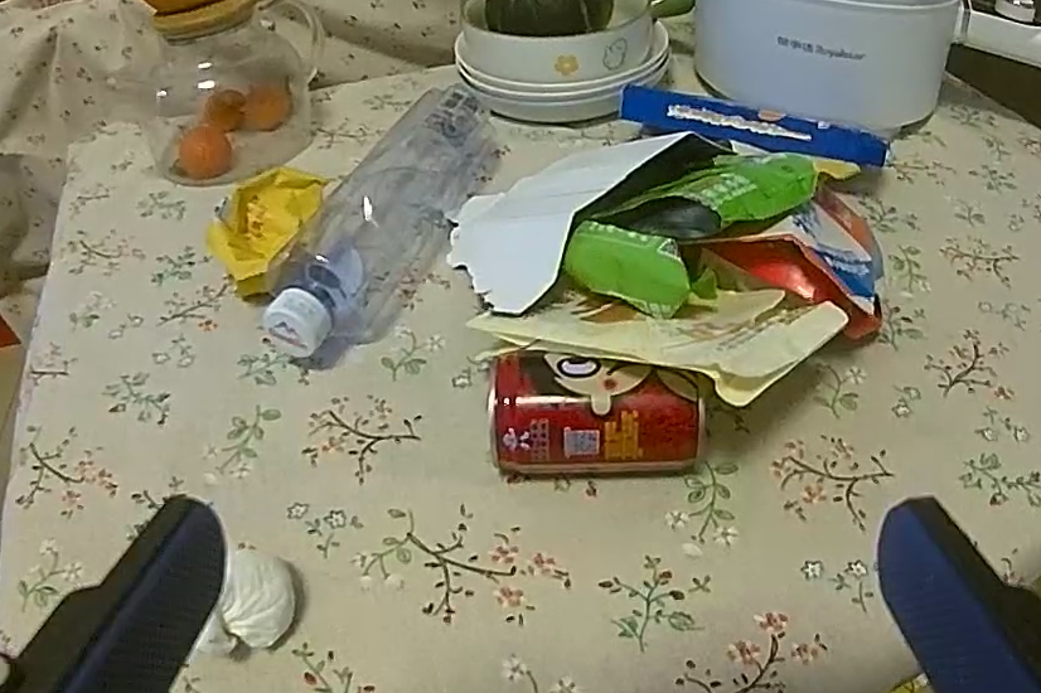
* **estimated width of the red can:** 1.8 in
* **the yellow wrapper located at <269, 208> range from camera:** 17.9 in
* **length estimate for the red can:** 3.3 in
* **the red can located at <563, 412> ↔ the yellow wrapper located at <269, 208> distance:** 10.0 in
